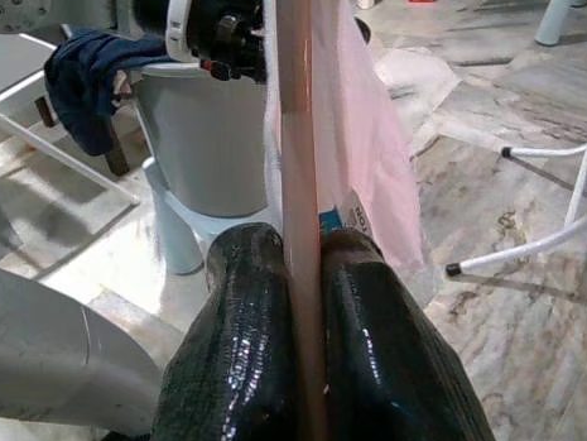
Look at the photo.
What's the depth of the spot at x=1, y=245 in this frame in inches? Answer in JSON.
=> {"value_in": 50}
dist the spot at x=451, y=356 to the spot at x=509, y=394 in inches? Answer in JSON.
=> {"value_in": 39}
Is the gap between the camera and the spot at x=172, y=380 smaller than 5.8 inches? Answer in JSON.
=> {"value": true}
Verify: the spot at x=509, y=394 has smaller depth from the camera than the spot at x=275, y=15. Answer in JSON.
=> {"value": false}
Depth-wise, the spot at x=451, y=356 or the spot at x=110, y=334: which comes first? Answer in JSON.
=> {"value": "spot at x=451, y=356"}
